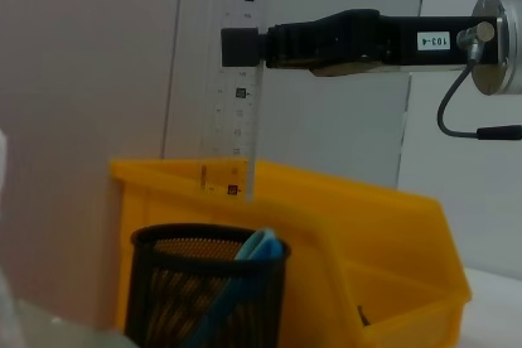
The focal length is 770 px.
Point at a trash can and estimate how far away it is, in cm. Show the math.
Location: (203, 315)
Opposite edges: (127, 325), (278, 337)
Size in the image = sqrt((278 - 127)^2 + (337 - 325)^2) = 151 px
Actual size ≈ 7.7 cm
Distance = focal length * actual size / size in the image = 770 * 7.7 / 151 = 39.3 cm
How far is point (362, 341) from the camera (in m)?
0.423
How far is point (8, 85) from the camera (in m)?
0.453
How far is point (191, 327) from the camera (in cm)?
37.9
